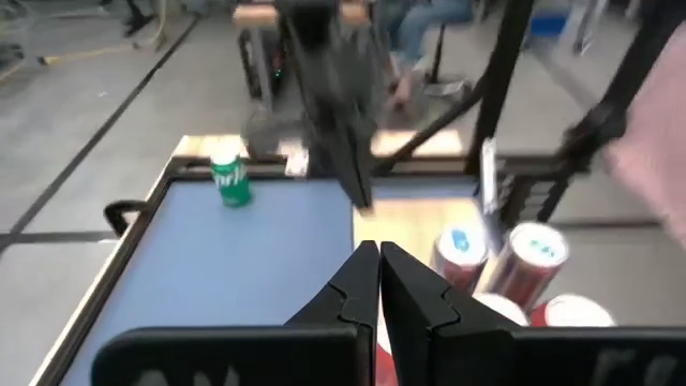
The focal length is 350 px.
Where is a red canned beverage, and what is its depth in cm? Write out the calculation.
Location: (461, 253)
Endpoints: (435, 244), (484, 265)
Span in the image = √((484 - 435)² + (265 - 244)²) = 53 px
Physical span ≈ 5.5 cm
Depth = focal length · physical span / span in the image = 350 · 5.5 / 53 = 36.3 cm
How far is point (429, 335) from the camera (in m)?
0.060
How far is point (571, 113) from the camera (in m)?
2.557
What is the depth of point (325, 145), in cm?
33.9
